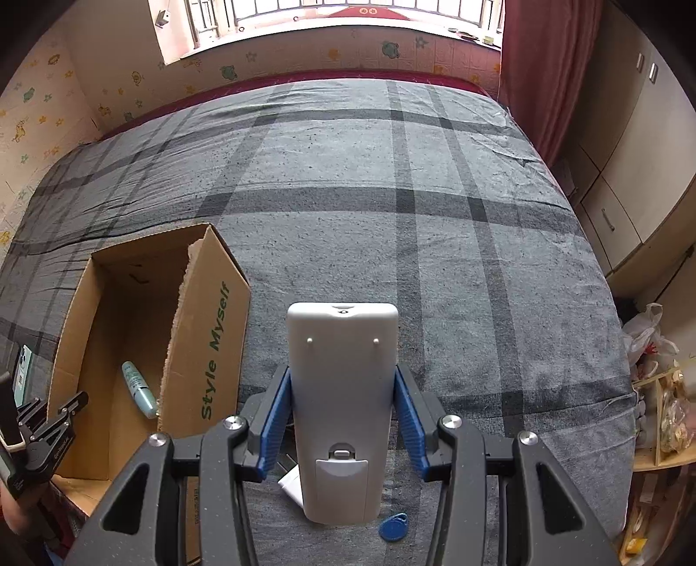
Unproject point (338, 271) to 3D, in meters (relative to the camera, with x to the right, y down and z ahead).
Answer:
(-0.006, -0.036, 0.322)

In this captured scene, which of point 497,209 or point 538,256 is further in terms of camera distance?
point 497,209

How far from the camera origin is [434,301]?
0.30 meters

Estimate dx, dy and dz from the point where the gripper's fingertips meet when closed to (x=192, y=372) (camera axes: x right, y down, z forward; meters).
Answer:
(-0.118, 0.018, 0.051)

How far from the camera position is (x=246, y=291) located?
11.67 inches

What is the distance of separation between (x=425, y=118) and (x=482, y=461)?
2.172 ft

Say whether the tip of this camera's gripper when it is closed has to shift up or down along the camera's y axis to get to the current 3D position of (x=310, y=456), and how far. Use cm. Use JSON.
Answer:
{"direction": "down", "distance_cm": 3.2}

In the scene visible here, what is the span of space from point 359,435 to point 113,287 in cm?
38.0

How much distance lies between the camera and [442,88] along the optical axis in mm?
567

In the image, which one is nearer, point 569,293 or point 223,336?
point 223,336

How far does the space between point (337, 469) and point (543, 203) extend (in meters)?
0.51

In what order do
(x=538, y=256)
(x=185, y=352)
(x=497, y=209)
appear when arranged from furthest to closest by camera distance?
1. (x=497, y=209)
2. (x=538, y=256)
3. (x=185, y=352)

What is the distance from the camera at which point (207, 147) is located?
0.49m

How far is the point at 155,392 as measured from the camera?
0.26 metres

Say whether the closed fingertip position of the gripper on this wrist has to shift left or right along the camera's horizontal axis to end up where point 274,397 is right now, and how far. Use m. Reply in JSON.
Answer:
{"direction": "left", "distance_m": 0.027}

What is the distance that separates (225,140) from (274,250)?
387mm

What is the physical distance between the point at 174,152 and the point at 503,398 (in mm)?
818

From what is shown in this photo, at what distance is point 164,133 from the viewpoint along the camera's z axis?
1.842ft

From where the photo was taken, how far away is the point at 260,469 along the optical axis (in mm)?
65

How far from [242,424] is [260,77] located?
4.279 ft

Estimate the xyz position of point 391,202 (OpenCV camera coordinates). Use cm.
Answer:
(7.1, -14.6, 37.2)

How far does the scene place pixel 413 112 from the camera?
1.655 feet

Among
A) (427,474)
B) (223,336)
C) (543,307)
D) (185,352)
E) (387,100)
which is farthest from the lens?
(387,100)

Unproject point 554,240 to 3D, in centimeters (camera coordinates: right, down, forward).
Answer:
(34.3, -9.9, 32.7)

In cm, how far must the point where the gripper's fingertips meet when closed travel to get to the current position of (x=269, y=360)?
16.9

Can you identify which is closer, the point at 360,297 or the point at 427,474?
the point at 427,474

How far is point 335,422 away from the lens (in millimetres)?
104
